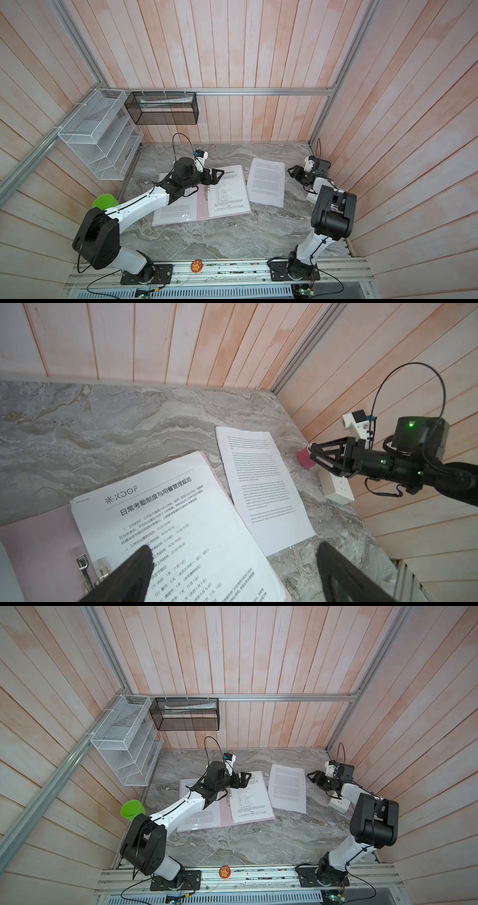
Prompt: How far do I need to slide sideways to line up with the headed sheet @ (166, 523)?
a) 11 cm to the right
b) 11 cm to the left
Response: b

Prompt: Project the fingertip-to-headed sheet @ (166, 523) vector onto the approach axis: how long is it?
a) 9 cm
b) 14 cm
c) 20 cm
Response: b

